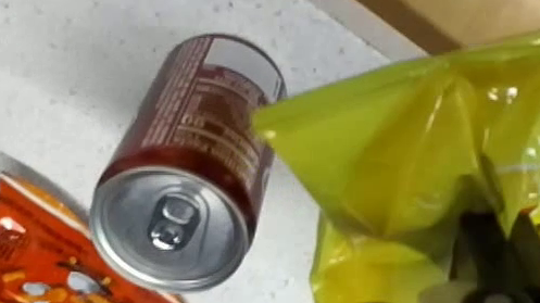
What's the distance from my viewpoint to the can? Approx. 25.6 cm.
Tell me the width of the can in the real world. Approx. 5.2 cm.
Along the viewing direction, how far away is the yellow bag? Approx. 16.1 cm.
